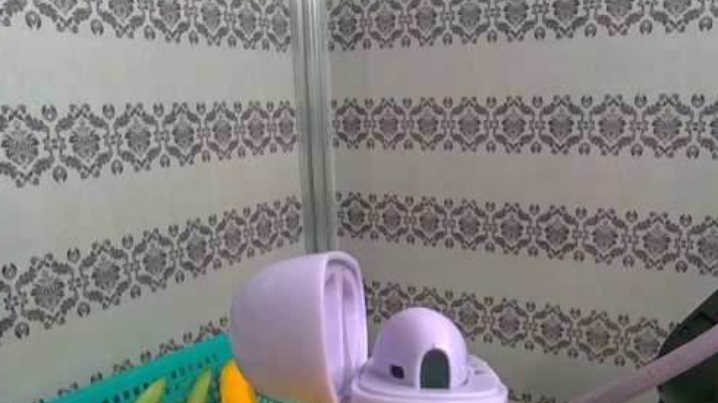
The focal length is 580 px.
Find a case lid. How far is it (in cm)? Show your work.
Location: (299, 333)
Opposite edges: (298, 258), (298, 402)
Size in pixels = 402 - 258 = 144 px
True size ≈ 2.0 cm
Depth = focal length * true size / size in pixels = 580 * 2.0 / 144 = 8.1 cm
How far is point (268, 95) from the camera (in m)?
0.77
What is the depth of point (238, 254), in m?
0.76
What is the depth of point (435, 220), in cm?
80.3
